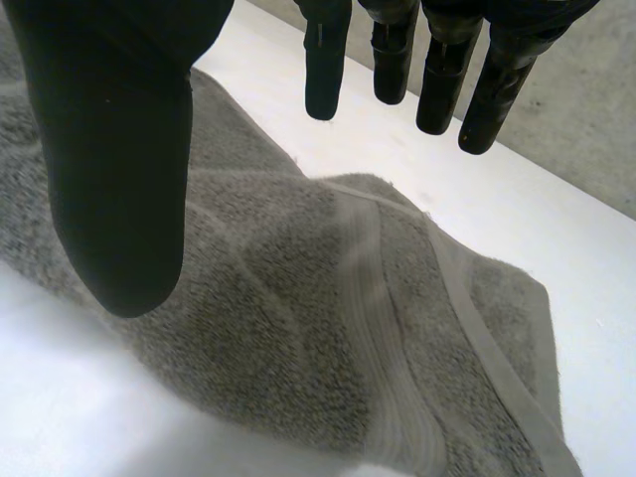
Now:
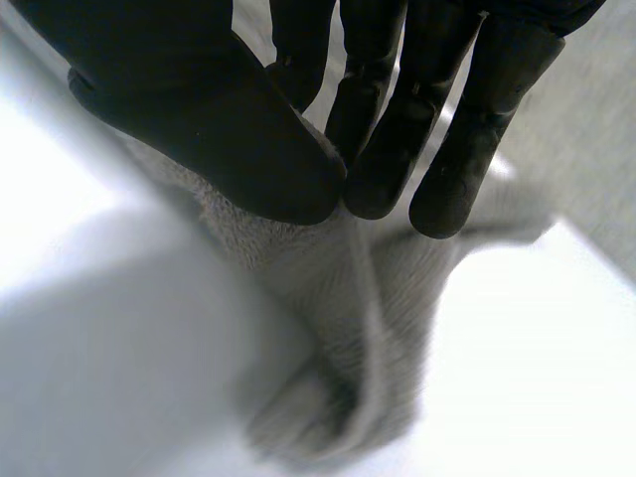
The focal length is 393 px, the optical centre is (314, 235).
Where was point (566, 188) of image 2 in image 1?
[597, 158]
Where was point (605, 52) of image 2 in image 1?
[601, 37]
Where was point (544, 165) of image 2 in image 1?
[571, 143]
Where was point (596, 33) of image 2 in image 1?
[589, 23]
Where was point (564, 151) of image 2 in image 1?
[587, 127]
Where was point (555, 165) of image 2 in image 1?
[581, 141]
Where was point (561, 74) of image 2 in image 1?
[567, 63]
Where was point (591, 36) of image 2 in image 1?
[585, 26]
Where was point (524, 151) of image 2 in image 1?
[550, 135]
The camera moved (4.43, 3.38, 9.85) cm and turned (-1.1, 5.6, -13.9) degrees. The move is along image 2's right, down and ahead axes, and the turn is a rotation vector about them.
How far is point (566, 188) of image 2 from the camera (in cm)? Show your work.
Same point in image 1: (597, 158)
Lens distortion: small
With the camera's turn undone = (597, 158) rotated by (1.1, -5.6, 13.9) degrees = (553, 217)
Parallax in y = 217 - 188 = 29 px
Pixels from centre = 217 - 235 = -18 px
Depth = (focal length · move down - pixels from centre · move ahead) / parallax = (393 · 3.38 - (-18) · 9.85) / 29 = (1328.34 - (-177.3)) / 29 = 1505.64 / 29 = 51.9 cm
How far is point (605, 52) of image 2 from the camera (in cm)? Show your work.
Same point in image 1: (601, 37)
Lens distortion: small
With the camera's turn undone = (601, 37) rotated by (1.1, -5.6, 13.9) degrees = (585, 107)
Parallax in y = 107 - 52 = 55 px
Pixels from centre = 107 - 235 = -128 px
Depth = (focal length · move down - pixels from centre · move ahead) / parallax = (393 · 3.38 - (-128) · 9.85) / 55 = (1328.34 - (-1260.8)) / 55 = 2589.14 / 55 = 47.1 cm
